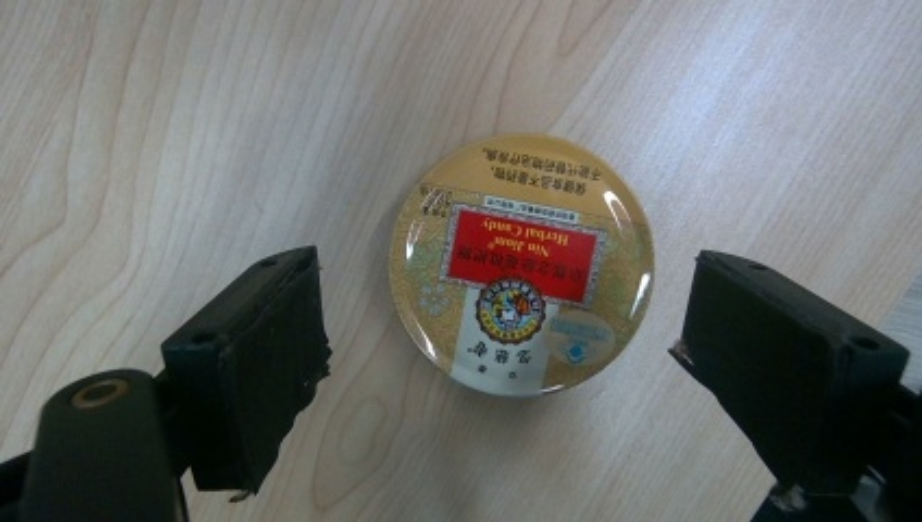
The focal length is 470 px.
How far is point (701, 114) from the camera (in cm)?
14.0
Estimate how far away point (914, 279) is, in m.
0.14
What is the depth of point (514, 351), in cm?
12.6
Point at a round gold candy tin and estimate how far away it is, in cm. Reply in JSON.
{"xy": [522, 244], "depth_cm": 12.3}
